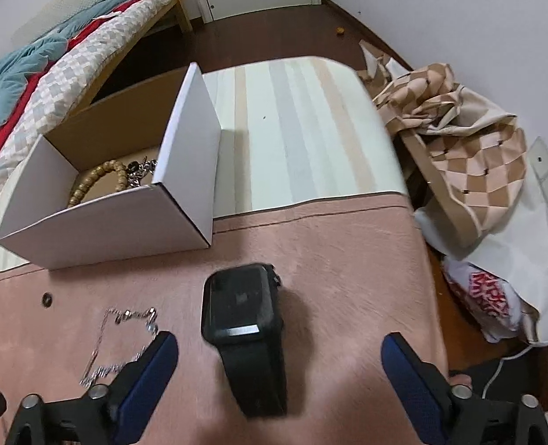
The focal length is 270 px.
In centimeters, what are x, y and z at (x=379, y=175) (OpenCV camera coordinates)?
(7.3, -3.4, 17.9)

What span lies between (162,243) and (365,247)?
126 millimetres

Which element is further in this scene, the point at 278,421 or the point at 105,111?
the point at 105,111

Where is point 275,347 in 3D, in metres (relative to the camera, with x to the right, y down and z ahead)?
(0.000, 0.050, 0.100)

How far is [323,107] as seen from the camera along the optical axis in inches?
8.62

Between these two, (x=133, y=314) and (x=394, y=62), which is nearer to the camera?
(x=133, y=314)

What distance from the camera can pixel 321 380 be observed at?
12.3 cm

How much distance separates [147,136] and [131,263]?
119 millimetres

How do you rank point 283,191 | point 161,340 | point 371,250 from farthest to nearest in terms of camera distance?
point 283,191, point 371,250, point 161,340

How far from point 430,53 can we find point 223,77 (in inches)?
34.23

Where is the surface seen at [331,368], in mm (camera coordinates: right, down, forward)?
(30, 76, 125)

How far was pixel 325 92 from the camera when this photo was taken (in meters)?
0.228

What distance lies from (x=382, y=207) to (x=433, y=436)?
5.48 inches

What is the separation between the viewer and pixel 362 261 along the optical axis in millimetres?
152

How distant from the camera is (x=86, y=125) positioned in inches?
7.66

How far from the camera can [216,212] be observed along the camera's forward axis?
18.4 centimetres

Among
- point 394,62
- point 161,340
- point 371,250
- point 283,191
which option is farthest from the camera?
point 394,62

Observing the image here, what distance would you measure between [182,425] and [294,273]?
0.114 meters

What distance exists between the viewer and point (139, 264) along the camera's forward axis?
173 millimetres

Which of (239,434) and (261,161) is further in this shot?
(261,161)

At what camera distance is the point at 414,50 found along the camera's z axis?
31.82 inches

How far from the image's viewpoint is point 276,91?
0.242 m

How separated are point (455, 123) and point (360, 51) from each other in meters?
0.914
